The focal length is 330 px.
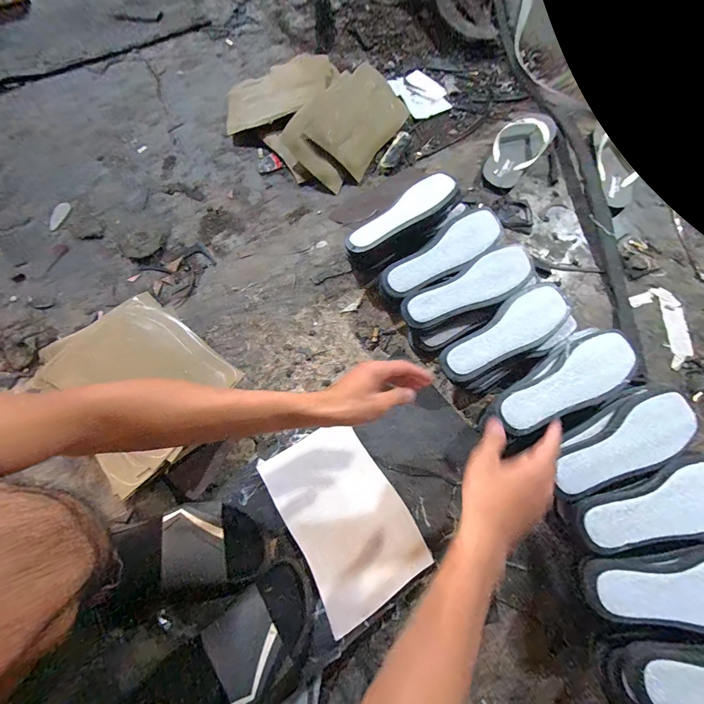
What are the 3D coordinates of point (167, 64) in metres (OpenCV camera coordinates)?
(-0.521, -0.811, 0.926)

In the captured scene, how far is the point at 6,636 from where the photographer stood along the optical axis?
134 millimetres

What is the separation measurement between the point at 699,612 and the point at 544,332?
38.1cm

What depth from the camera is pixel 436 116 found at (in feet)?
2.873

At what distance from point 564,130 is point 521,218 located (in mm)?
259

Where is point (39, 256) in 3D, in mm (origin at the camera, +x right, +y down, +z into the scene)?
(-686, -210, 721)

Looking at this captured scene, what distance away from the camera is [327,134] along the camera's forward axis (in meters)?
0.765

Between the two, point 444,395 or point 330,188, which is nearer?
point 444,395

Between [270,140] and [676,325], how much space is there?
0.955m

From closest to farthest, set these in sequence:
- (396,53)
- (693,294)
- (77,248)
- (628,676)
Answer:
(628,676)
(693,294)
(77,248)
(396,53)

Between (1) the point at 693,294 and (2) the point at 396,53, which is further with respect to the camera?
(2) the point at 396,53

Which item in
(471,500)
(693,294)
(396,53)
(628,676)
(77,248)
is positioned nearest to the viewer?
(471,500)

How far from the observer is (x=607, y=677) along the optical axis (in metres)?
0.425

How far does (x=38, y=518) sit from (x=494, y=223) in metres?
0.681

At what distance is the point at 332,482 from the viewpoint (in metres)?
0.526

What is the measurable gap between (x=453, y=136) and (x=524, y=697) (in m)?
1.103

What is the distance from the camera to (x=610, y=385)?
1.551 feet

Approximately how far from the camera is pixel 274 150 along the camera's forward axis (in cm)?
80.8

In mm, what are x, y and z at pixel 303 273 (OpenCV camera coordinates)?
(-97, -158, 660)

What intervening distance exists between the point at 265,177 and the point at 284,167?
0.050m

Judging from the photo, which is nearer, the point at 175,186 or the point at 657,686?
the point at 657,686

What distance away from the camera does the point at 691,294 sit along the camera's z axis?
0.627 meters

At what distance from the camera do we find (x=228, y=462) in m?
0.538
